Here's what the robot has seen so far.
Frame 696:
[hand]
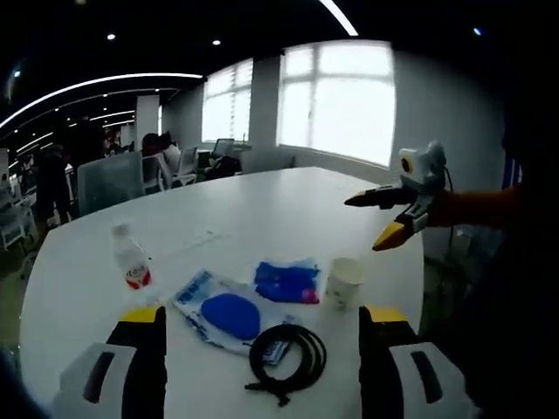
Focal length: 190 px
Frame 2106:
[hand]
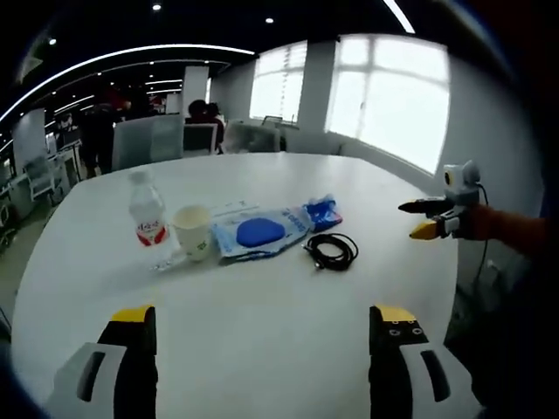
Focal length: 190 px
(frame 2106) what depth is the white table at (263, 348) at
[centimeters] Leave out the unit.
19.8
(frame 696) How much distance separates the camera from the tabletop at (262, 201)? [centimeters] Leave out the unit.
81.2
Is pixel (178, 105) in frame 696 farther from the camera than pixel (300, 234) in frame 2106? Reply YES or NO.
YES.
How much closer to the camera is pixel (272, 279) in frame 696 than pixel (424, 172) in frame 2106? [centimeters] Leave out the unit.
120.5
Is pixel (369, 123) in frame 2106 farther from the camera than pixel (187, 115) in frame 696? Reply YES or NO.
NO.
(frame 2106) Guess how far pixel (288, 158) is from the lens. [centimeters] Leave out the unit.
94.1
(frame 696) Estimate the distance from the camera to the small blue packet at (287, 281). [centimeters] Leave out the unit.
36.0
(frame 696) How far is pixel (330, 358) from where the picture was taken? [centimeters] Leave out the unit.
22.1
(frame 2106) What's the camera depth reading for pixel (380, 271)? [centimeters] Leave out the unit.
32.4
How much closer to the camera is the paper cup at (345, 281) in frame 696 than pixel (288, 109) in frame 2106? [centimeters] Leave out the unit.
295.9
